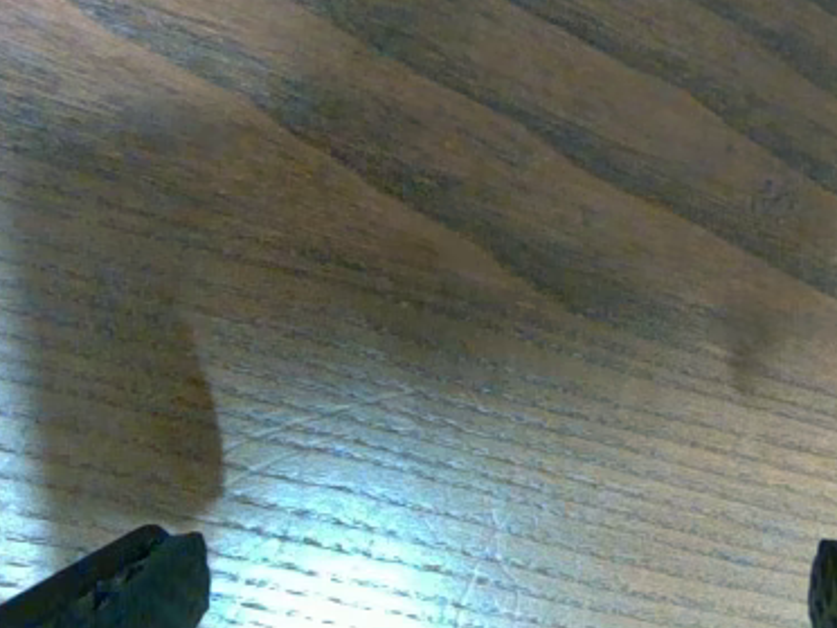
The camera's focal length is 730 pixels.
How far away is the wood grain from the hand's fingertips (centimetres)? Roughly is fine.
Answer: 4
